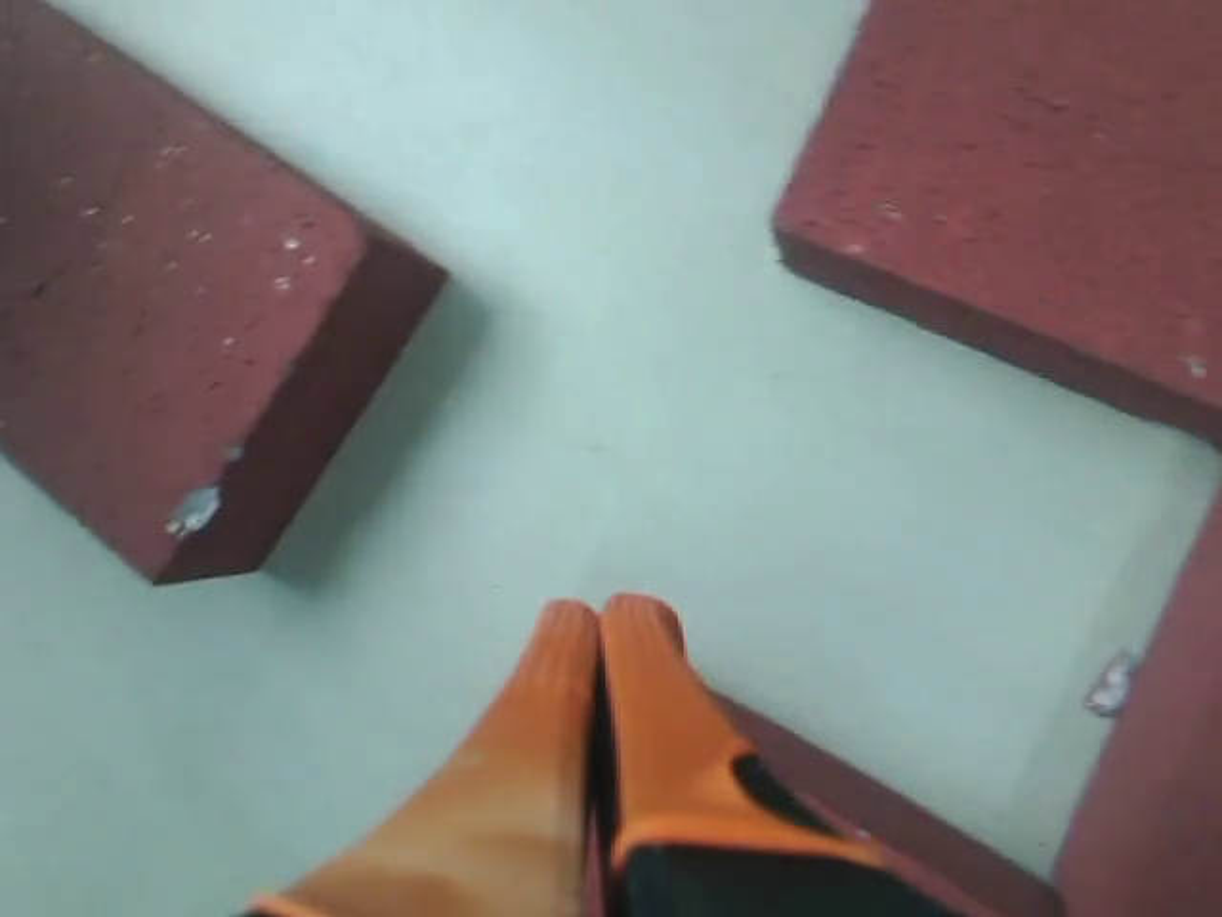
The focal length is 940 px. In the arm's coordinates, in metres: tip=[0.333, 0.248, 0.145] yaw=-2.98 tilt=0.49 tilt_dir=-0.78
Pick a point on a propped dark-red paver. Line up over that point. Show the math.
Propped dark-red paver: pixel (205, 316)
Spot straight below the gripper: (759, 547)
Gap right in the image: about -0.149 m
Gap up in the image: about 0.063 m
Image right, in the arm's axes = (cos(yaw), sin(yaw)) = (cos(-2.98), sin(-2.98)) = (-0.987, -0.161)
Image up, in the arm's axes = (-sin(yaw), cos(yaw)) = (0.161, -0.987)
Move = gap right * image right + gap up * image up = -0.149 * (-0.987, -0.161) + 0.063 * (0.161, -0.987) = (0.157, -0.038) m
Target = tip + move = (0.333, 0.248) + (0.157, -0.038) = (0.490, 0.210) m
Length of the move = sqrt(0.157^2 + (-0.038)^2) = 0.162 m
Lined up already (within 0.02 m)? 0.162 >= 0.02, so no
